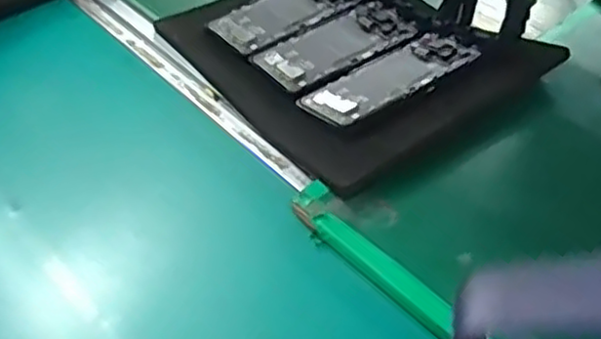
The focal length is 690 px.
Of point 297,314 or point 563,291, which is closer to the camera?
point 563,291

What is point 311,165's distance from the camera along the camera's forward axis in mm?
564

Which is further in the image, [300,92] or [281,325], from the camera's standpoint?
[281,325]

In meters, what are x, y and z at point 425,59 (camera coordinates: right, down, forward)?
(0.113, -0.099, 0.619)

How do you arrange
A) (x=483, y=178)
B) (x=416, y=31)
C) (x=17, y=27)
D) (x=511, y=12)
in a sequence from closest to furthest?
(x=483, y=178), (x=511, y=12), (x=416, y=31), (x=17, y=27)

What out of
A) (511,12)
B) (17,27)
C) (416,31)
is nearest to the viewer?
(511,12)

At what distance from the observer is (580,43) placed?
0.66 m

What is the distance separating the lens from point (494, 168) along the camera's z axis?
1.808 ft

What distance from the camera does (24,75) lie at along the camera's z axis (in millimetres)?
713

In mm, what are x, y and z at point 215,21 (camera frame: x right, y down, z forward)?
(-87, -151, 715)

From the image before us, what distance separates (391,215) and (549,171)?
148 mm

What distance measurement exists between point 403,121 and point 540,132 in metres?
0.12

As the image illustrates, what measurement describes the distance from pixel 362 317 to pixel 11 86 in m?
0.44

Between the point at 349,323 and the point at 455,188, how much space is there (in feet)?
0.97

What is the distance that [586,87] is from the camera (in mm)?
592

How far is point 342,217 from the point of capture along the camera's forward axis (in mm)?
517

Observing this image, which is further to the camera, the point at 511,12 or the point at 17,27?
the point at 17,27

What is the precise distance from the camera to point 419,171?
534 mm

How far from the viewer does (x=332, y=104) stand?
0.58 m

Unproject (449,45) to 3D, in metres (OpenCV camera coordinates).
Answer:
(0.134, -0.112, 0.617)

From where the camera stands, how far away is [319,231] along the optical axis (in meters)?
0.51

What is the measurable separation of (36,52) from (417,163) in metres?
0.43

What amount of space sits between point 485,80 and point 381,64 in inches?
3.90
